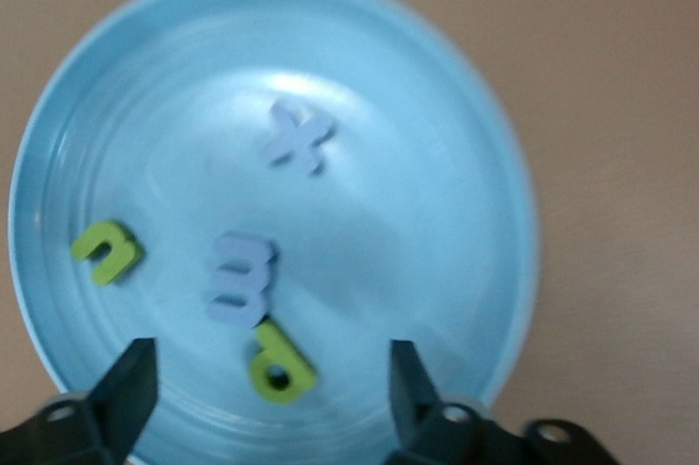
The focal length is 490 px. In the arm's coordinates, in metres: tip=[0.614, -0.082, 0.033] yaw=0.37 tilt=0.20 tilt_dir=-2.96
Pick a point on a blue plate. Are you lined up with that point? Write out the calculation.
Blue plate: pixel (399, 263)
Spot straight below the gripper: (289, 347)
Gap right in the image ≈ 0.042 m
Gap up in the image ≈ 0.034 m
Image right, in the arm's axes = (cos(yaw), sin(yaw)) = (cos(0.37), sin(0.37)) = (0.932, 0.362)
Image up, in the arm's axes = (-sin(yaw), cos(yaw)) = (-0.362, 0.932)
Move = gap right × image right + gap up × image up = 0.042 × (0.932, 0.362) + 0.034 × (-0.362, 0.932) = (0.027, 0.047) m
Goal = tip + move = (0.614, -0.082) + (0.027, 0.047) = (0.641, -0.035) m
Length of the move = √(0.027² + 0.047²) = 0.054 m
Lined up (within 0.02 m)? 0.054 ≥ 0.02, so no
